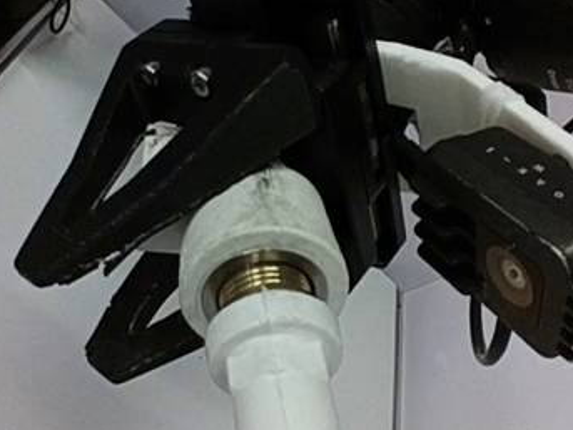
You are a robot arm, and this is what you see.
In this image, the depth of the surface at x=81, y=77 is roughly 24 in.
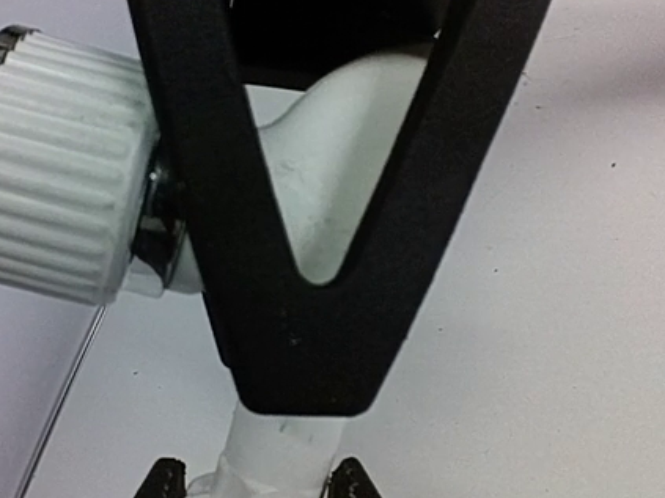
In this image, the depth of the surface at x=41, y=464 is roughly 20 in.
